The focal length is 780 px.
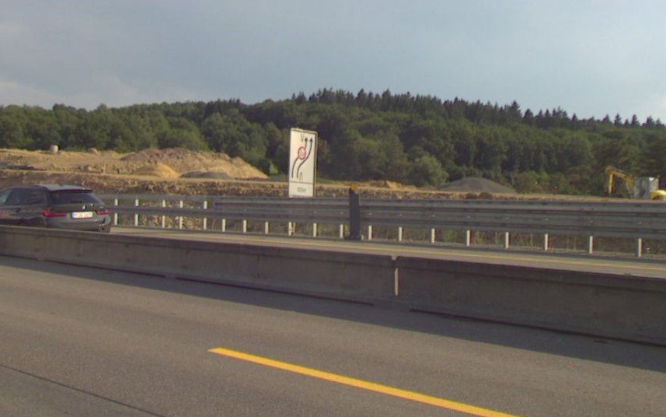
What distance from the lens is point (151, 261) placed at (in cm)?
1204

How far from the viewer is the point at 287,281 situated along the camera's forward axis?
1014cm

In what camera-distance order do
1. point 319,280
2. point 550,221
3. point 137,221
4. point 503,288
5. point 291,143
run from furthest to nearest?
point 291,143 → point 550,221 → point 137,221 → point 319,280 → point 503,288

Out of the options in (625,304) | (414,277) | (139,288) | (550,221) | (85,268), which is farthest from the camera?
(550,221)

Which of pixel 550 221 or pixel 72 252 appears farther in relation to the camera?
pixel 550 221

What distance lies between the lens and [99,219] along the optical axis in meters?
14.8

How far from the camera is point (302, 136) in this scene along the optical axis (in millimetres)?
23681

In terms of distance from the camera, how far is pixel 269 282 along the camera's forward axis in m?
10.3

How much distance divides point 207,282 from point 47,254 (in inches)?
186

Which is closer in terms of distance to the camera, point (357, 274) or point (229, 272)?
point (357, 274)

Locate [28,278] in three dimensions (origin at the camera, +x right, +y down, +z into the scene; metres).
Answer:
(-4.82, 1.09, 11.89)

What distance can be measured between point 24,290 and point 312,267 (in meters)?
3.99

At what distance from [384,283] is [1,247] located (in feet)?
30.3

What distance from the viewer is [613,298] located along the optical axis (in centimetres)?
750

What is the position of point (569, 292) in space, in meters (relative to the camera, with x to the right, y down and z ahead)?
(2.21, 0.76, 7.74)

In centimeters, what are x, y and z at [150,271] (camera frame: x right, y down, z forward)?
(-285, 95, 1190)

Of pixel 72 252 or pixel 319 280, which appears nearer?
pixel 319 280

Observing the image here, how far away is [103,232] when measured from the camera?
1480 centimetres

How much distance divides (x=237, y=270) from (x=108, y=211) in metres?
5.17

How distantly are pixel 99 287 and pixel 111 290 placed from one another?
0.42 m

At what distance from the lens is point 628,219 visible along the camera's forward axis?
662 inches

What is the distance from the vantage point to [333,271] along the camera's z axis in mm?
9659

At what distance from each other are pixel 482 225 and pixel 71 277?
1037cm
